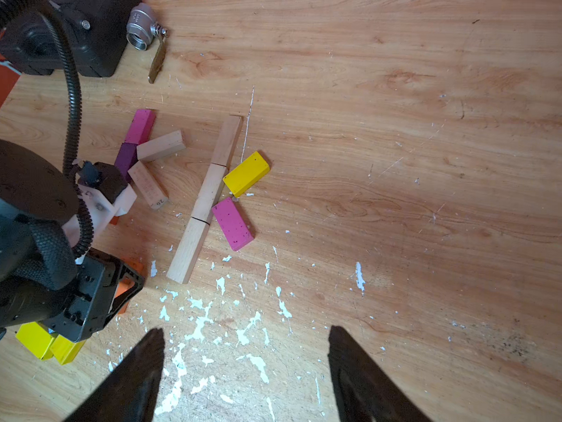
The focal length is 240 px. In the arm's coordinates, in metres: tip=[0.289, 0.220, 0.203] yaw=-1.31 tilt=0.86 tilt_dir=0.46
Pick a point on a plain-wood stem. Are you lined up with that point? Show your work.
Plain-wood stem: pixel (206, 197)
Where the gripper would land if lowered vertically: (286, 318)
Error right in the picture ≈ -0.098 m
Error up in the picture ≈ 0.138 m
Picture right, in the arm's axes = (cos(yaw), sin(yaw)) = (cos(-1.31), sin(-1.31)) = (0.258, -0.966)
Picture up, in the arm's axes = (-sin(yaw), cos(yaw)) = (0.966, 0.258)
Move = error right × picture right + error up × picture up = -0.098 × (0.258, -0.966) + 0.138 × (0.966, 0.258) = (0.108, 0.130) m
Goal = tip + move = (0.289, 0.220) + (0.108, 0.130) = (0.397, 0.350) m
Length of the move = √(0.108² + 0.130²) = 0.169 m
Lined up (within 0.02 m)? 0.169 ≥ 0.02, so no
